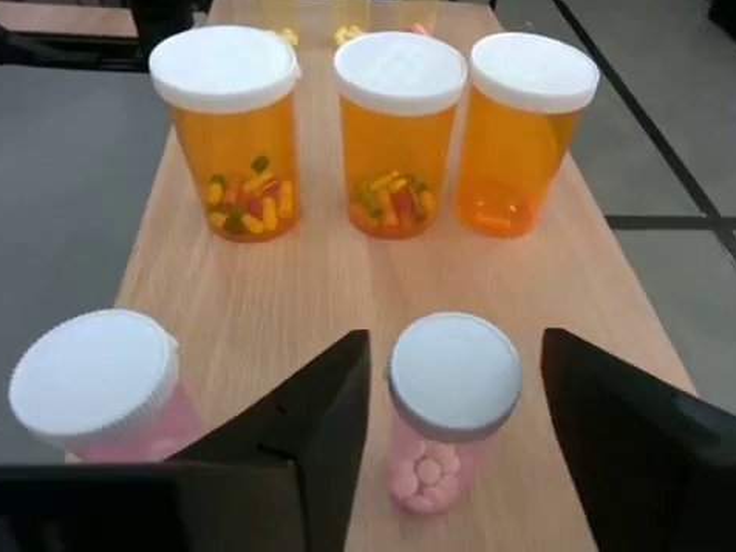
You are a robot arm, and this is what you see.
**If I tell someone to run a cable straight from the camera to one object, which needs less cable, the white cap at x=401, y=71 or the pink medicine bottle at x=99, y=398?**
The pink medicine bottle.

**If the white cap at x=401, y=71 is towed to the right on screen, is it being pulled toward the pink medicine bottle at x=99, y=398?**
No.

**For the pink medicine bottle at x=99, y=398 and the white cap at x=401, y=71 to be equally far from the camera by moving only the pink medicine bottle at x=99, y=398, should the pink medicine bottle at x=99, y=398 go toward the camera or away from the camera?**
Away from the camera.

**In a horizontally mirrored copy of this shot, the pink medicine bottle at x=99, y=398 sits on which side of the white cap at x=401, y=71, right or left?**
Right.

